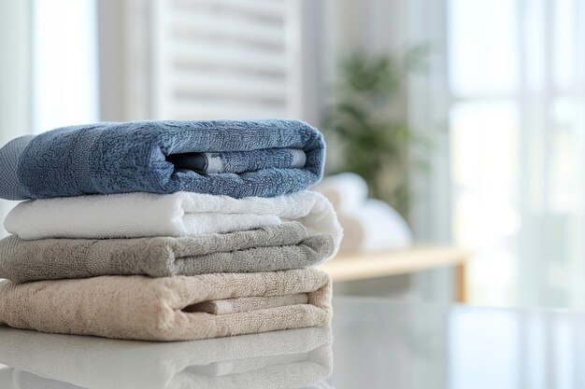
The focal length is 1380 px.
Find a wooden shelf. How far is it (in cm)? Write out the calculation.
Position in the image: (398, 263)
Edge pixels: (320, 267), (467, 259)
Apparent span = sqrt((467 - 320)**2 + (267 - 259)**2) = 147 px
Actual span ~ 36.8 cm
Depth = focal length * actual span / apparent span = 1380 * 36.8 / 147 = 345.5 cm
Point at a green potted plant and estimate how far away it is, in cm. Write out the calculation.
Position in the image: (376, 123)
Edge pixels: (370, 54), (383, 200)
Apparent span = sqrt((383 - 370)**2 + (200 - 54)**2) = 147 px
Actual span ~ 46.5 cm
Depth = focal length * actual span / apparent span = 1380 * 46.5 / 147 = 436.5 cm
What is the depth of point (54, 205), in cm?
204.9
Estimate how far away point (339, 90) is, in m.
4.504
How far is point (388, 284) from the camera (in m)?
4.136
